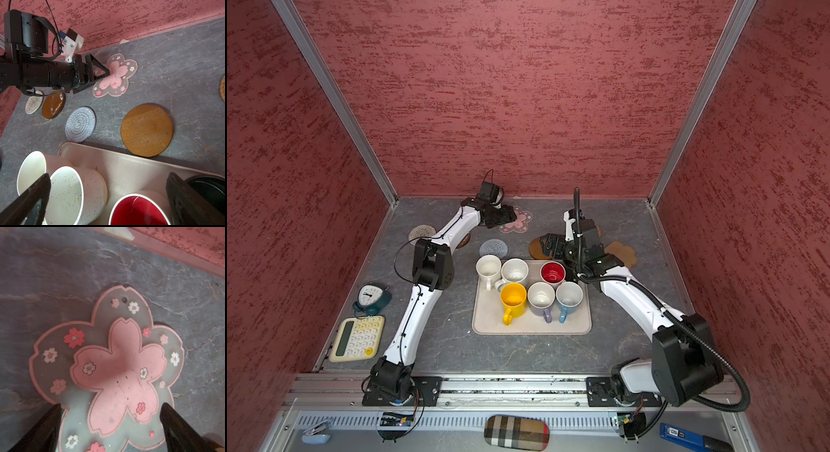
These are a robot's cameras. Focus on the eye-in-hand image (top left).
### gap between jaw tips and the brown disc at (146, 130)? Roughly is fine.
8 in

